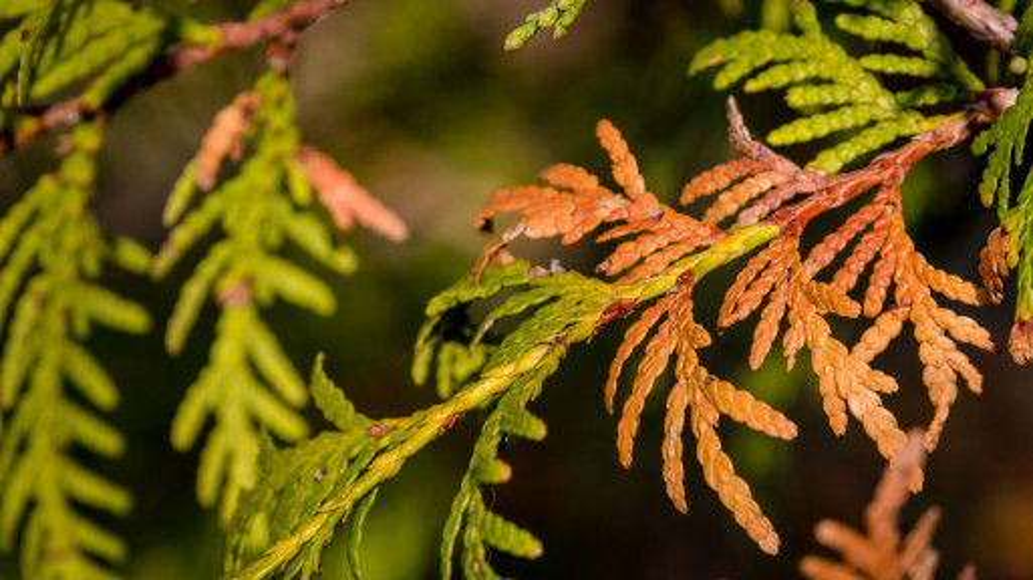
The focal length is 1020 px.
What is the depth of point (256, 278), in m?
0.170
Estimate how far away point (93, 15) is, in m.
0.165
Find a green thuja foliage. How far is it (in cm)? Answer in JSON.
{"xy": [244, 288], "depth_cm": 17.0}
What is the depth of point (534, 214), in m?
0.151
